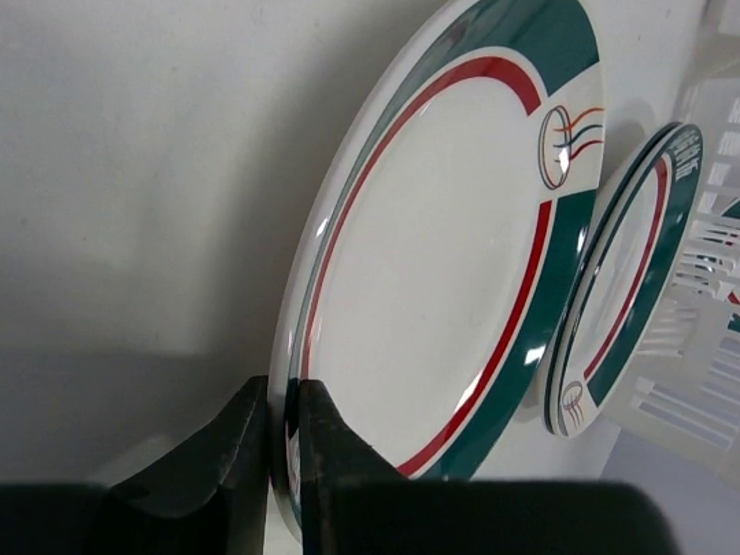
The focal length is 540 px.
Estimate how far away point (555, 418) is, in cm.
32.3
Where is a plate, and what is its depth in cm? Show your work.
Pixel: (635, 247)
Opposite edges: (572, 435), (670, 127)
Apparent span = √((670 − 572)² + (435 − 127)²) = 323 px
Actual span ≈ 19.2 cm
Depth = focal length × actual span / apparent span = 540 × 19.2 / 323 = 32.1 cm
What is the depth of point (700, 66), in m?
0.341
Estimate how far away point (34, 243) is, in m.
0.096
